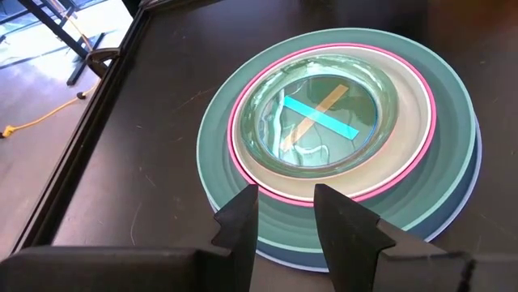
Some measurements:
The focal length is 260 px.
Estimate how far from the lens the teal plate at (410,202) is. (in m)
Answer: 0.190 m
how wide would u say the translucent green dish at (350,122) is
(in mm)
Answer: 151 mm
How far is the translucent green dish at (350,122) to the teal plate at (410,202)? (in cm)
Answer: 9.3 cm
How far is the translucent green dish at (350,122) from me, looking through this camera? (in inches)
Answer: 9.9 in
